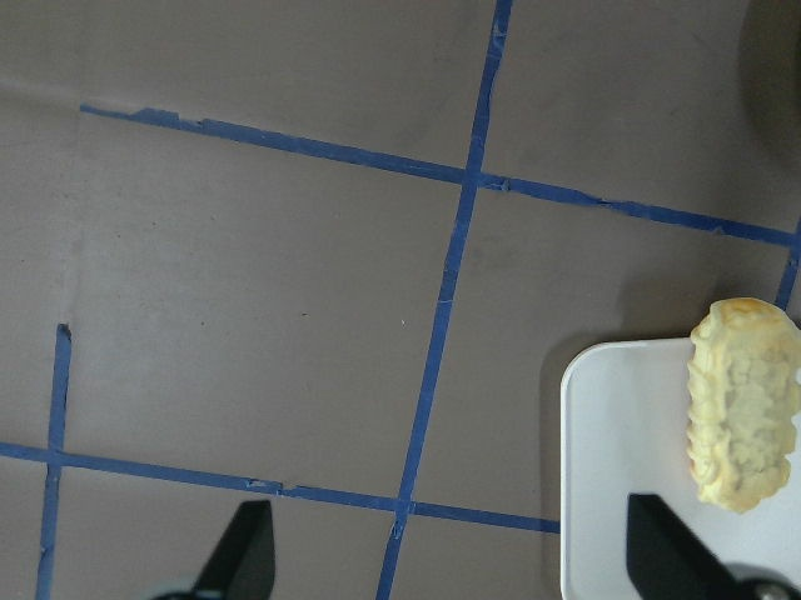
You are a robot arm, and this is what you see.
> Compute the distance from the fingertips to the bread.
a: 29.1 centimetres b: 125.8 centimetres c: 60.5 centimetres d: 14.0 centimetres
a
